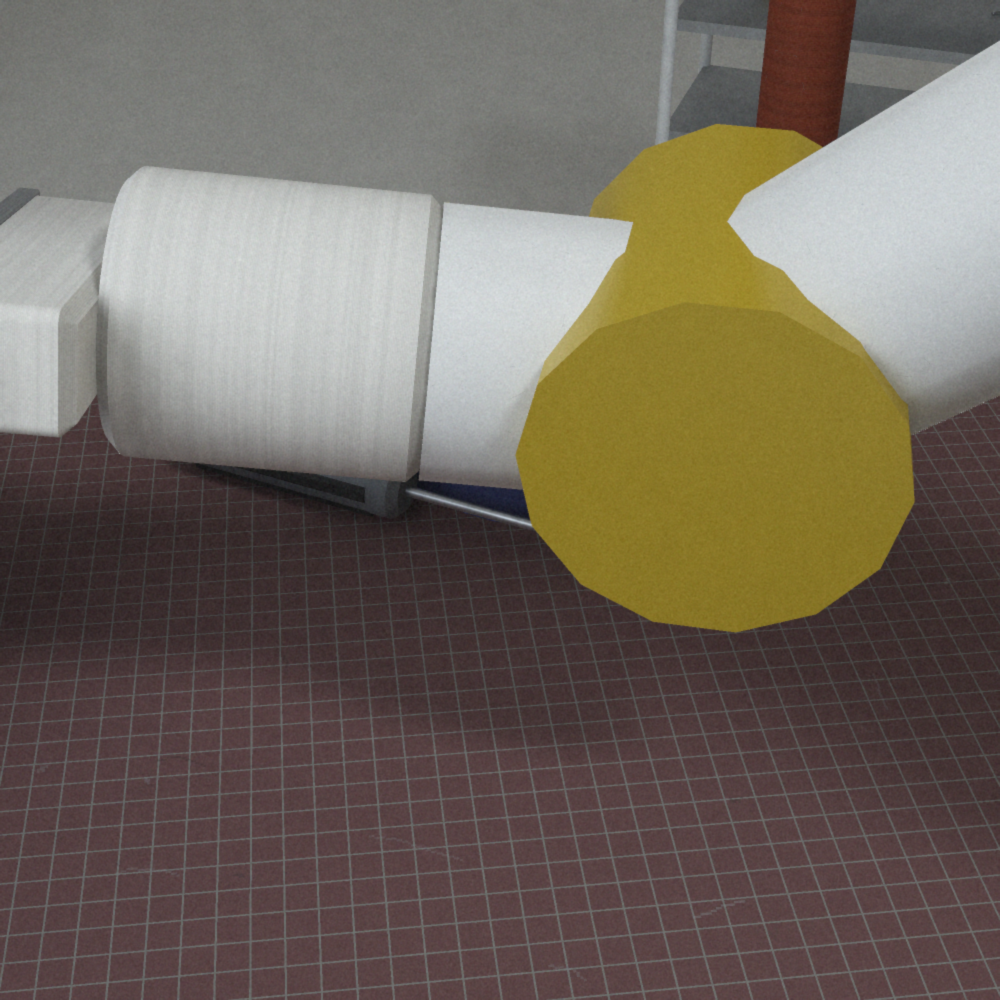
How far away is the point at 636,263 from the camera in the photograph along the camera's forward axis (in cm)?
35.1

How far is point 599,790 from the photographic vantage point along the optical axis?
1.392ft

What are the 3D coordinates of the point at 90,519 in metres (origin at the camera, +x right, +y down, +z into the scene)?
(-0.130, 0.006, 0.518)

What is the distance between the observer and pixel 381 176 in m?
2.823

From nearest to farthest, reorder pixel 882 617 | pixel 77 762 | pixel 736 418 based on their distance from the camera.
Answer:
1. pixel 736 418
2. pixel 77 762
3. pixel 882 617

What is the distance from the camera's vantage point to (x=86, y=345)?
340 millimetres

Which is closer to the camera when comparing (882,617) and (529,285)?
(529,285)

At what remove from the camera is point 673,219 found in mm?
362

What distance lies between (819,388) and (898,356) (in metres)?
0.017

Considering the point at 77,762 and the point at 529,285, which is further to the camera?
the point at 77,762

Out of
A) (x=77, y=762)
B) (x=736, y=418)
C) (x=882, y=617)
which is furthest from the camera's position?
(x=882, y=617)

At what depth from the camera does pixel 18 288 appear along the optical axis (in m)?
0.338

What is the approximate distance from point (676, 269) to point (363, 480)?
191 millimetres

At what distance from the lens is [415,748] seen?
1.430 feet

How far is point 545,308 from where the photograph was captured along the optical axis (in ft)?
1.154

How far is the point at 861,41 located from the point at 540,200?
39.24 inches

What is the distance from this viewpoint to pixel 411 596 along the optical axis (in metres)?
0.488

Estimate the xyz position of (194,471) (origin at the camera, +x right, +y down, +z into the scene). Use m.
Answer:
(-0.101, -0.009, 0.541)

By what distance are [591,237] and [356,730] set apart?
0.156 m

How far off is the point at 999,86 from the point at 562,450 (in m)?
0.114

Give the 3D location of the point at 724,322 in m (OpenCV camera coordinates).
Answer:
(0.045, -0.036, 0.327)

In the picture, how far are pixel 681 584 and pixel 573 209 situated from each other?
94.96 inches
